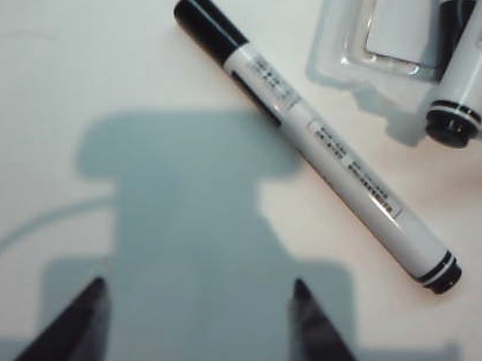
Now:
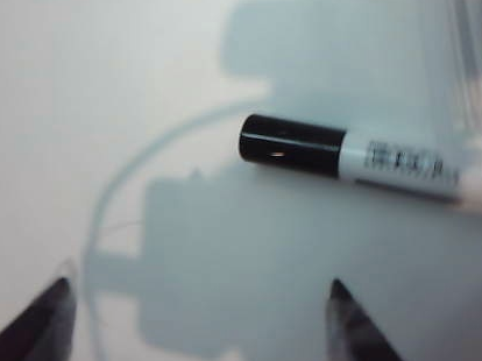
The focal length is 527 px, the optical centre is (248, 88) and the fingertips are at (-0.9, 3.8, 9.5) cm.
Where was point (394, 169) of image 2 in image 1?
[261, 78]
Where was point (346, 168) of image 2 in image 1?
[233, 60]
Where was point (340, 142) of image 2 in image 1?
[240, 43]
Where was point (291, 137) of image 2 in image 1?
[213, 19]
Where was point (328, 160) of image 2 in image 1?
[225, 47]
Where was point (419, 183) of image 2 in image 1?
[269, 98]
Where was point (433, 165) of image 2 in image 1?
[283, 92]
